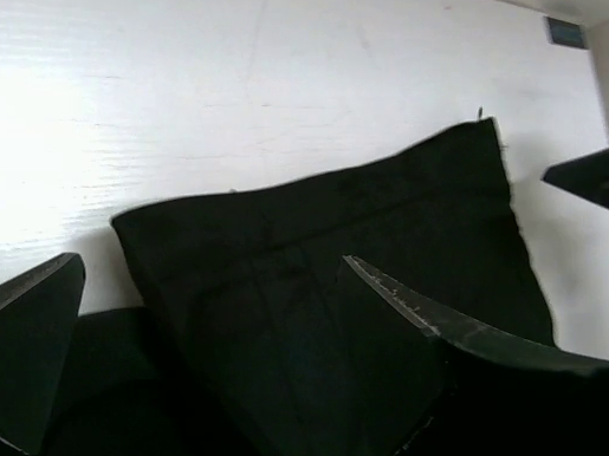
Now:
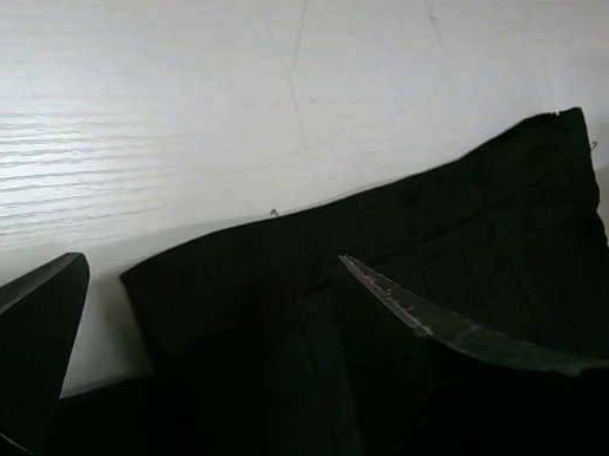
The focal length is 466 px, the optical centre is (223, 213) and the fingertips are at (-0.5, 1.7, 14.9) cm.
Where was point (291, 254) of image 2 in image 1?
[247, 222]
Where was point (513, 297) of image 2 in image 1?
[439, 271]
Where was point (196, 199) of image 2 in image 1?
[169, 175]
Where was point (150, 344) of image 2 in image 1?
[136, 279]
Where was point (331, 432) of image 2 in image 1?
[282, 366]
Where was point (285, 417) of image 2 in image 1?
[243, 349]
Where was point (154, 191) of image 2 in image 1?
[135, 170]
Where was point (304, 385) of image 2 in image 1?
[258, 325]
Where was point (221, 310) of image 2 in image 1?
[190, 258]
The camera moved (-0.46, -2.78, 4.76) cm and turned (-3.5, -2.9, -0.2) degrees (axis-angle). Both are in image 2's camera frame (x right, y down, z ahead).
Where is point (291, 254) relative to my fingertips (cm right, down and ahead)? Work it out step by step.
In image 1: (247, 222)
Lens distortion: small
Without the rotation = (247, 222) rotated by (3.5, 2.9, 0.2) degrees = (271, 194)
Disparity in y = 194 - 254 = -60 px
Pixels from centre = 194 - 213 = -19 px
Depth = (focal length * move down - pixels from centre * move ahead) / disparity = (466 * (-2.78) - (-19) * 4.76) / (-60) = (-1295.48 - (-90.44)) / (-60) = -1205.04 / (-60) = 20.1 cm
Right of the camera = (x - centre x) * depth / focal length = (291 - 223) * 20.1 / 466 = 2.9 cm
Down from the camera = (y - centre y) * depth / focal length = (254 - 213) * 20.1 / 466 = 1.8 cm
From the fingertips = (right, down, depth) - fingertips = (2.9, 1.8, 20.1) - (-0.5, 1.7, 14.9) = (3.4, 0.1, 5.2) cm
Between the fingers? no
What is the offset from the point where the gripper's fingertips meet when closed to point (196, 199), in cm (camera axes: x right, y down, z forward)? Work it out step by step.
In image 1: (169, 175)
Lens distortion: small
Without the rotation = (169, 175) rotated by (3.5, 2.9, 0.2) degrees = (193, 146)
Disparity in y = 146 - 199 = -53 px
Pixels from centre = 146 - 213 = -67 px
Depth = (focal length * move down - pixels from centre * move ahead) / disparity = (466 * (-2.78) - (-67) * 4.76) / (-53) = (-1295.48 - (-318.92)) / (-53) = -976.56 / (-53) = 18.4 cm
Right of the camera = (x - centre x) * depth / focal length = (196 - 223) * 18.4 / 466 = -1.1 cm
Down from the camera = (y - centre y) * depth / focal length = (199 - 213) * 18.4 / 466 = -0.6 cm
From the fingertips = (right, down, depth) - fingertips = (-1.1, -0.6, 18.4) - (-0.5, 1.7, 14.9) = (-0.6, -2.3, 3.5) cm
Between the fingers? no
